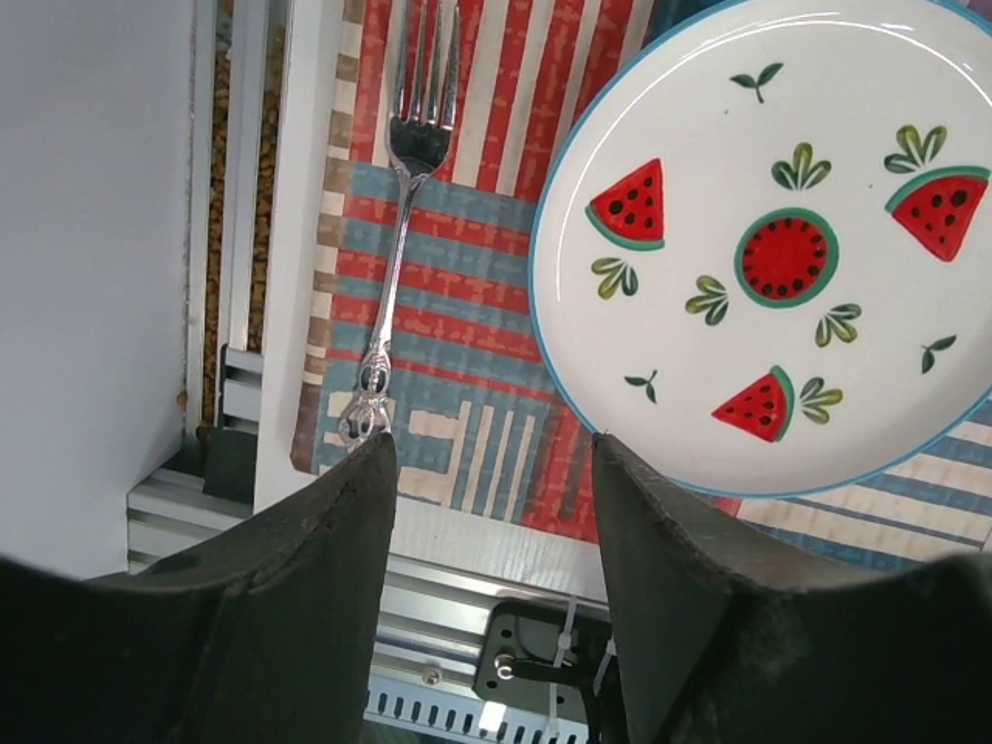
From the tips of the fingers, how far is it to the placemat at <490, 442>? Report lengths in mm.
Something like 151 mm.
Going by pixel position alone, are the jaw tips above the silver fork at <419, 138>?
No.
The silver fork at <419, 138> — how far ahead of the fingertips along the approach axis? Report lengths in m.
Roughly 0.154 m ahead of the tips.
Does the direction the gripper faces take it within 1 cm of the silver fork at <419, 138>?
No.
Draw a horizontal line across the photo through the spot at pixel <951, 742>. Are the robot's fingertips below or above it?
In the photo, the robot's fingertips are above the spot at pixel <951, 742>.
